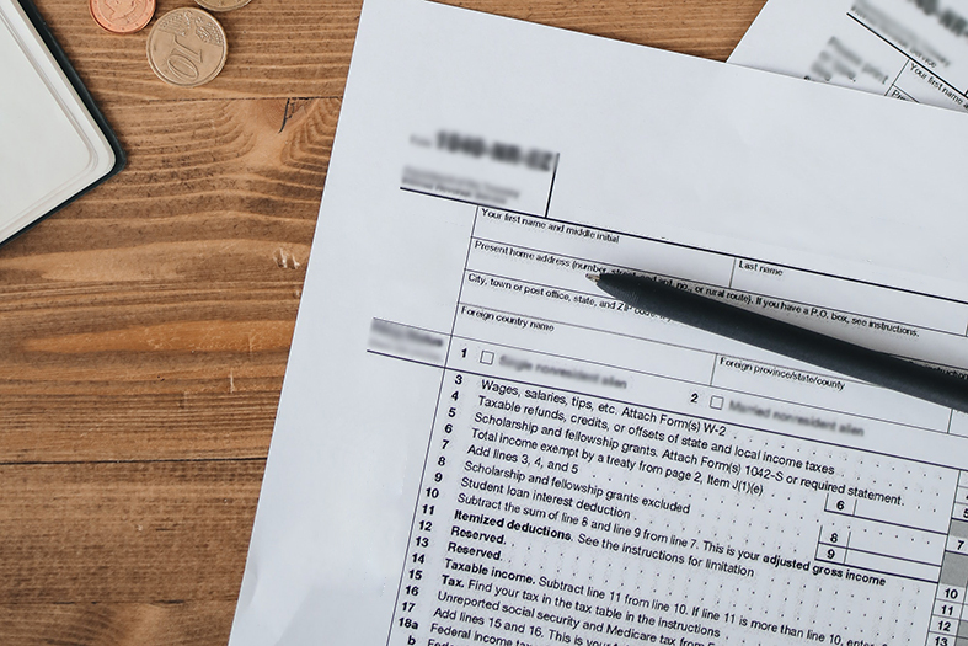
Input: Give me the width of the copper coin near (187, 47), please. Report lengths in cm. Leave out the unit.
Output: 2.0
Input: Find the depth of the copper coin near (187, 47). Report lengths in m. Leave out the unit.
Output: 0.178
